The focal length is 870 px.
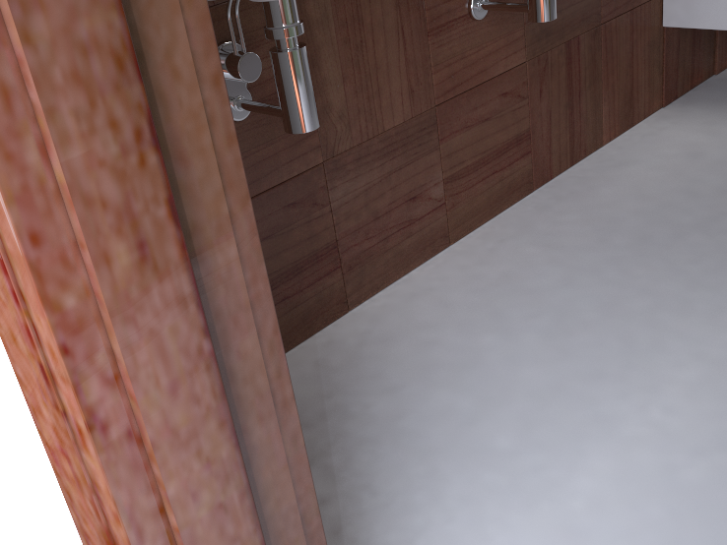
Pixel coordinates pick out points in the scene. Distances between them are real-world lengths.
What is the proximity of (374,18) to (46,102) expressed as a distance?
119 centimetres

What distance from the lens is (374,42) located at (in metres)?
1.59

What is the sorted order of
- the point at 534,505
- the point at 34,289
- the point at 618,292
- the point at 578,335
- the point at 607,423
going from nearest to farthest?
the point at 34,289
the point at 534,505
the point at 607,423
the point at 578,335
the point at 618,292

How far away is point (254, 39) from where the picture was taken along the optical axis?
1389 mm

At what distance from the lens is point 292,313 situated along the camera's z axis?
160 centimetres

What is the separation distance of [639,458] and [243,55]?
0.83 meters

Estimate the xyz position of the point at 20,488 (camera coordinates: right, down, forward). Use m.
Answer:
(-0.38, 0.24, 0.96)

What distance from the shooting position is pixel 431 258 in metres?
1.87

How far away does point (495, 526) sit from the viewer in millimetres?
1174

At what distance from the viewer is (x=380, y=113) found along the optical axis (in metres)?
1.64

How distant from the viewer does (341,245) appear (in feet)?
5.42

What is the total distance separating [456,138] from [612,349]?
579 mm

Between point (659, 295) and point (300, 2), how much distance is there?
832mm

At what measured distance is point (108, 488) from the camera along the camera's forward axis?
55 cm

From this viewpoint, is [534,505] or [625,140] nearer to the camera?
[534,505]

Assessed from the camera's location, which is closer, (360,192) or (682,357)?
(682,357)

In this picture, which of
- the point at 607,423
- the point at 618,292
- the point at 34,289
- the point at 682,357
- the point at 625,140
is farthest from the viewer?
the point at 625,140

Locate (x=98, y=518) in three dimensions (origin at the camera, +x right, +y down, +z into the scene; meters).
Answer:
(-0.18, 0.16, 0.59)

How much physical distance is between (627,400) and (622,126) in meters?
1.15

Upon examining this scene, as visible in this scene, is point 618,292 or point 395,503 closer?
point 395,503

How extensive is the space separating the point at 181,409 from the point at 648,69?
209cm

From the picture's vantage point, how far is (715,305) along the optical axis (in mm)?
1559

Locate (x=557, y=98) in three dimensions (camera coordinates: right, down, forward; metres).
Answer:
(0.46, -0.41, 2.06)
